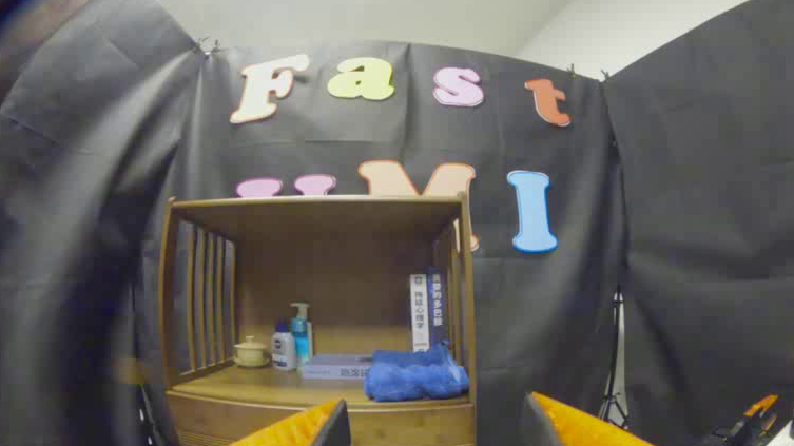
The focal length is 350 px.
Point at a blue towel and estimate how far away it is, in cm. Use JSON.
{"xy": [410, 374], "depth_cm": 53.5}
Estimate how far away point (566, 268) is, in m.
1.07
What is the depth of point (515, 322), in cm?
102.9
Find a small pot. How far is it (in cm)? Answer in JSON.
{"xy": [250, 350], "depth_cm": 72.2}
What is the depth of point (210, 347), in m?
0.65
